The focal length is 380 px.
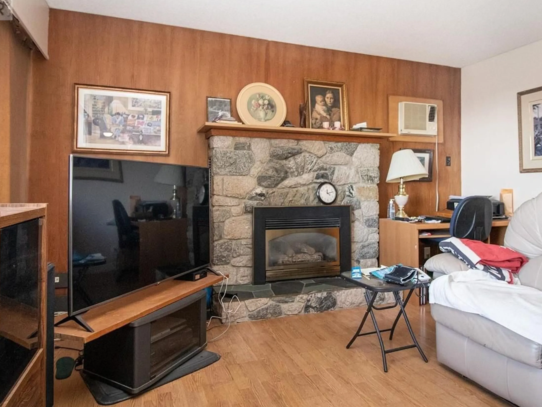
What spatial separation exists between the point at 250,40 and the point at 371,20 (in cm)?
123

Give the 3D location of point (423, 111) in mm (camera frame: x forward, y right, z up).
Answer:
(4291, 1834, 1107)

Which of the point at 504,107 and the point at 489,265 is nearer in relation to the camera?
the point at 489,265

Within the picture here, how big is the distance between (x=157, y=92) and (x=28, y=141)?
3.52 feet

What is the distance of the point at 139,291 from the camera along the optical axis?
2395 mm

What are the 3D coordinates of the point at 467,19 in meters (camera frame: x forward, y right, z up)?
(3.08, 1.76, 1.65)

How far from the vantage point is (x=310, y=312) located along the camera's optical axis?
3.39 m

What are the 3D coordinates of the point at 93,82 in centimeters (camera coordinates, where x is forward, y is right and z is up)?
(341, -151, 105)

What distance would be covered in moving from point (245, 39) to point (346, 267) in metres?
2.51

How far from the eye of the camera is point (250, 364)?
249 centimetres

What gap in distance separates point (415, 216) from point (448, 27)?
2.08 m

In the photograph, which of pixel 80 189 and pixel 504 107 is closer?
pixel 80 189

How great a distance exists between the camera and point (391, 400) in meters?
1.95

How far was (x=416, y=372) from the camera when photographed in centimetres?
224

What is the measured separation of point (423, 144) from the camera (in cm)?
438

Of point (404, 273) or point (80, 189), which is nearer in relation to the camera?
point (80, 189)

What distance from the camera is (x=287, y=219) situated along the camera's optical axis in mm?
3640

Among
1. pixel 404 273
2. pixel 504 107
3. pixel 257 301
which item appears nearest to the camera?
pixel 404 273

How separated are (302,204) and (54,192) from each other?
2.12 metres

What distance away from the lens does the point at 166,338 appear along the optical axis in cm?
250

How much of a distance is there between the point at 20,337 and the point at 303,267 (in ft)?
8.64

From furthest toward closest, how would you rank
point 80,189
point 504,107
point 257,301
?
point 504,107, point 257,301, point 80,189

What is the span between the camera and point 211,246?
3.51 metres
